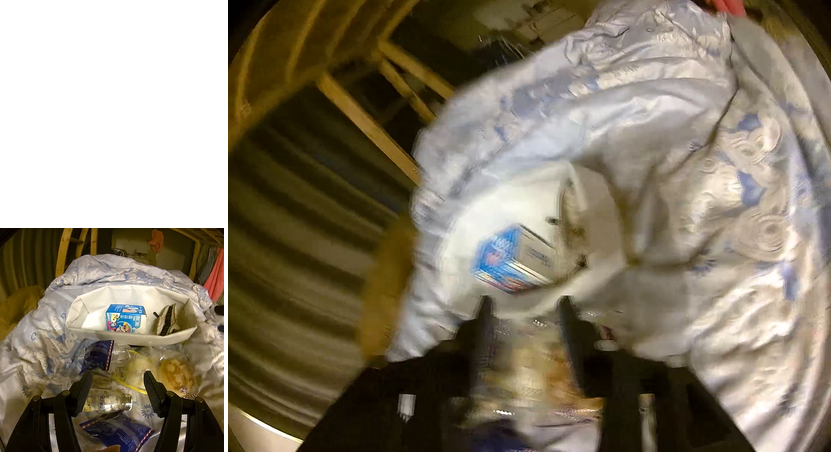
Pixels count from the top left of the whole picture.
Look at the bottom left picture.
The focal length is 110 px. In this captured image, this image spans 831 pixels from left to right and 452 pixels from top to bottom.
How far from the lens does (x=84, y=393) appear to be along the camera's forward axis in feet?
0.273

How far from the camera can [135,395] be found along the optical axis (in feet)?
0.546

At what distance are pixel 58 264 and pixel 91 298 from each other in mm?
571

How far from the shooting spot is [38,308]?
364mm

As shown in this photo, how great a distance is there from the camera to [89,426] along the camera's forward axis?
0.101 m

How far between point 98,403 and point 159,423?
0.107 meters

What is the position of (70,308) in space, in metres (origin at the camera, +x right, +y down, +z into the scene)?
(-0.118, -0.091, 0.279)

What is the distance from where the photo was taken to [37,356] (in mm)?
202

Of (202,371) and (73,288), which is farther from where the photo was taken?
(73,288)

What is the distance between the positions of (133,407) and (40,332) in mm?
293

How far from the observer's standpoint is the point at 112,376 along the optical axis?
0.204 metres

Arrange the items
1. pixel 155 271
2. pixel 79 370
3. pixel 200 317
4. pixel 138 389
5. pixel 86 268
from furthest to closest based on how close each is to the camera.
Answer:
1. pixel 155 271
2. pixel 86 268
3. pixel 200 317
4. pixel 79 370
5. pixel 138 389

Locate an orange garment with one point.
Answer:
[156,239]

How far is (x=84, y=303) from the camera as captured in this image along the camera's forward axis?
31.4 centimetres

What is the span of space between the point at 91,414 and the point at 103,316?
0.294m

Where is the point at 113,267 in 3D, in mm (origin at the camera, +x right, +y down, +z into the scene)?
(6, -400, 489)

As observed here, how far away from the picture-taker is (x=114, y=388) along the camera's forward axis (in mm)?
178

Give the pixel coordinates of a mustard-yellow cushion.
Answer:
(18, 308)
